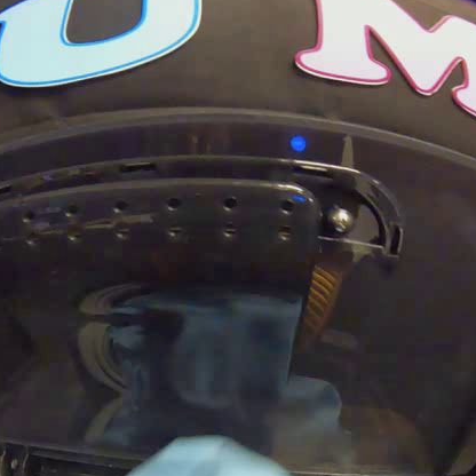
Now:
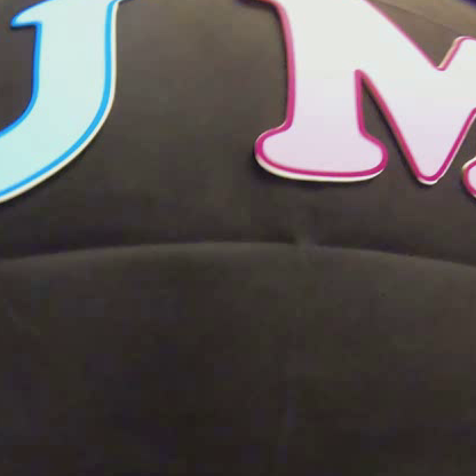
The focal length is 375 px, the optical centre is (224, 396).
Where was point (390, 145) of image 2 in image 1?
[392, 68]
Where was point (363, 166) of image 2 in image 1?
[373, 77]
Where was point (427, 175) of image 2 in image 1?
[423, 89]
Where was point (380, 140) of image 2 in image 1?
[384, 64]
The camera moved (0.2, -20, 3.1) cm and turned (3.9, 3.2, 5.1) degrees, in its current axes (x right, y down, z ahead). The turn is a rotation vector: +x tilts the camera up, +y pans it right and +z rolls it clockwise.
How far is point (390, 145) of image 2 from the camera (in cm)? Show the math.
Same point in image 1: (392, 68)
Lens distortion: too large to triangulate
Depth ≈ 23.7 cm
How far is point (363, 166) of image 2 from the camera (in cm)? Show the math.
Same point in image 1: (373, 77)
Lens distortion: too large to triangulate
Depth ≈ 25.3 cm
